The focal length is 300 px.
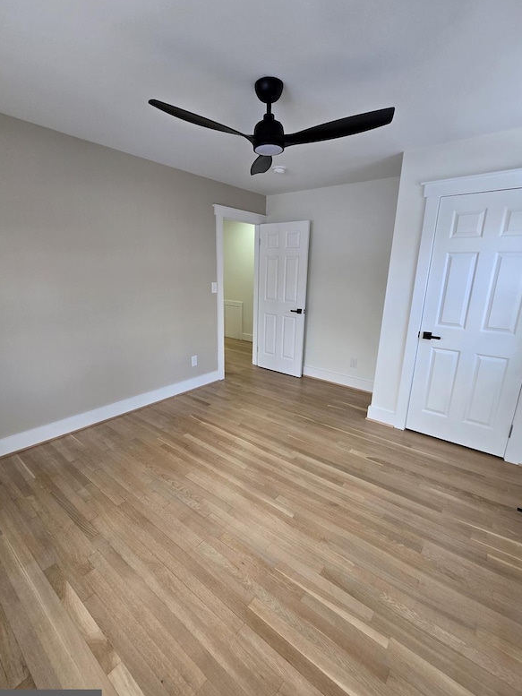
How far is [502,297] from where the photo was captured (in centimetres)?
227

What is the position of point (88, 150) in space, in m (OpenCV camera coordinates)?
(-1.42, -1.62, 2.50)

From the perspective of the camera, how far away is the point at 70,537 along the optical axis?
5.50ft

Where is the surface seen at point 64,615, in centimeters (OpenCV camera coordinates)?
(-84, 115, 130)

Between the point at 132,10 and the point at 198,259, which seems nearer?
the point at 132,10

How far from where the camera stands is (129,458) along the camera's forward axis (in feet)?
7.81

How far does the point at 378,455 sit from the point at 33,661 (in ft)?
7.46

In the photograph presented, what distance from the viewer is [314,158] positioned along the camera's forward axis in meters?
2.66

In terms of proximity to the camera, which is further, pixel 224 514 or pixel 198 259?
pixel 198 259

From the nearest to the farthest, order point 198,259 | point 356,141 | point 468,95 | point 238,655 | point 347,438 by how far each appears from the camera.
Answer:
point 238,655, point 468,95, point 356,141, point 347,438, point 198,259

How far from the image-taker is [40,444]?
2.53 meters

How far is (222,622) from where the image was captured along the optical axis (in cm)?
129

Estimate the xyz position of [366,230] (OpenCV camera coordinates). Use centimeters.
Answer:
(122, -135, 349)

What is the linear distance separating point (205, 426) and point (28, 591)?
1600mm

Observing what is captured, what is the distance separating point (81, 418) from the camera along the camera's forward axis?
278 centimetres

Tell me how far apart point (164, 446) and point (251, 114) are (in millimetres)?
2524

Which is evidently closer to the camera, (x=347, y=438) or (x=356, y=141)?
(x=356, y=141)

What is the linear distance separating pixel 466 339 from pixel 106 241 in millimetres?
3194

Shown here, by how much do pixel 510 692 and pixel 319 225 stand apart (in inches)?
155

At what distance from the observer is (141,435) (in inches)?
107

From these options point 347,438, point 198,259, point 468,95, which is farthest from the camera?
point 198,259

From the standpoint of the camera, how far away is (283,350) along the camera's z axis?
14.2 ft

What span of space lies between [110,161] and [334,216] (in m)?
2.44
